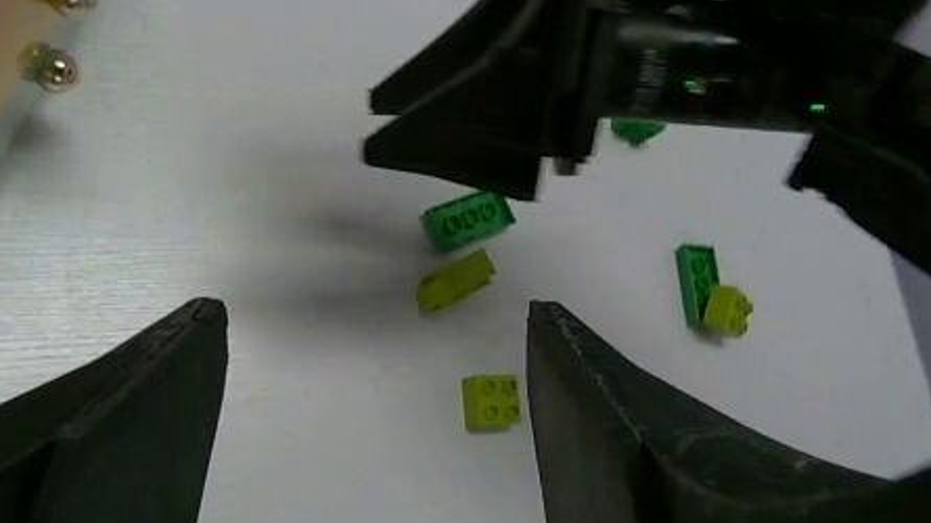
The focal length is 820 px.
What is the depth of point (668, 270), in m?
0.655
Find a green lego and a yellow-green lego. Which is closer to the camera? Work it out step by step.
Green lego: at (699, 275), depth ≈ 65.3 cm
Yellow-green lego: at (490, 394), depth ≈ 52.5 cm
Compare the depths: 52.5 < 65.3
Closer to the camera: yellow-green lego
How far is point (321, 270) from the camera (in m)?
0.519
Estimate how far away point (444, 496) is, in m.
0.510
